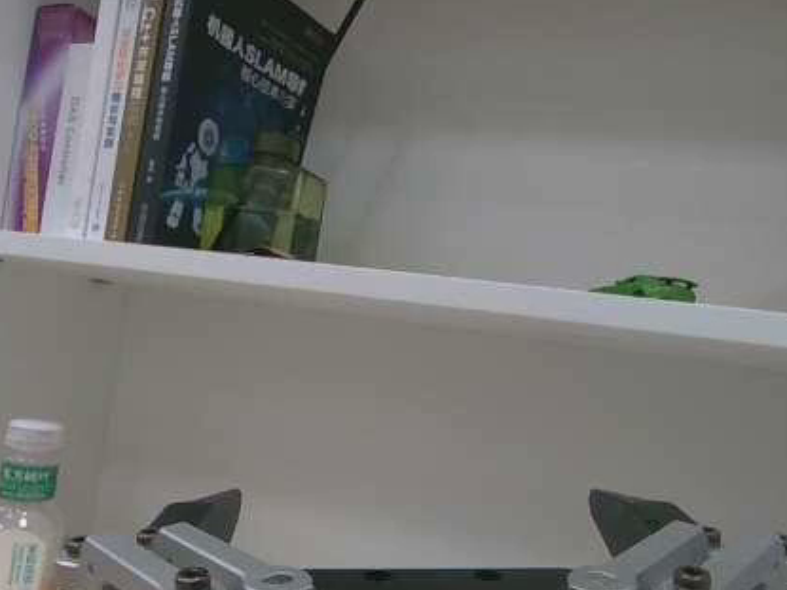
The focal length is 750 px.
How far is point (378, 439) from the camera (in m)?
0.70
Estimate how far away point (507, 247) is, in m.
0.67
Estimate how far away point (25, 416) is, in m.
0.69
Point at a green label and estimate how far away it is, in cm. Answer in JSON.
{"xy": [23, 482], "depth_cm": 55.7}
